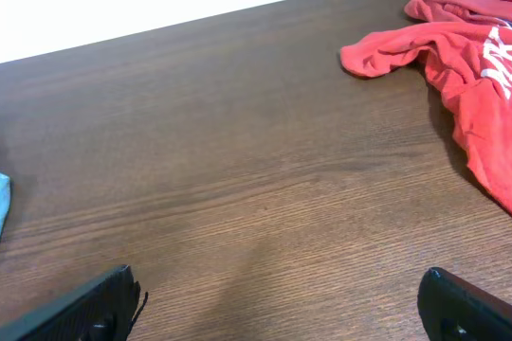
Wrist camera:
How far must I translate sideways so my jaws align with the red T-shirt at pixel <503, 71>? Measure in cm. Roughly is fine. right by 22
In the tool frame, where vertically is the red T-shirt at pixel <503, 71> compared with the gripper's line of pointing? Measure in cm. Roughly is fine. up by 3
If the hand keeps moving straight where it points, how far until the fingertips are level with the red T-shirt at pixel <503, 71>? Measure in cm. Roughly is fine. 24
